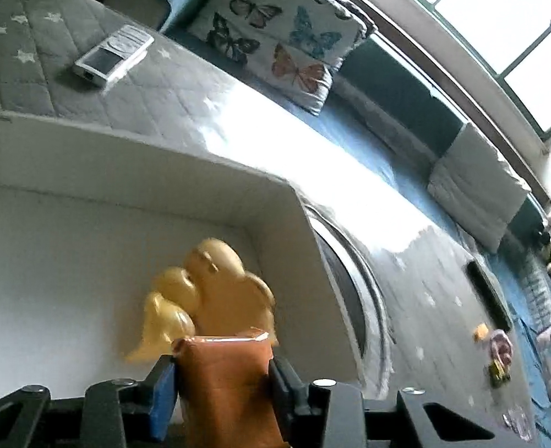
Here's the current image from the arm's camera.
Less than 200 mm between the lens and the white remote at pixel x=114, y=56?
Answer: No
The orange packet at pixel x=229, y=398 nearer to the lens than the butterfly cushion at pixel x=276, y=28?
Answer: Yes
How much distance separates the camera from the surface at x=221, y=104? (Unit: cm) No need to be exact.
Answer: 53 cm.
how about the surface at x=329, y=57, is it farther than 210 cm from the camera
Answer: No
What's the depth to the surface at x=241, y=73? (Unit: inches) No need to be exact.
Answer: Around 57 in.
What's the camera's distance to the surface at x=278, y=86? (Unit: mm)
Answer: Close to 1526 mm.
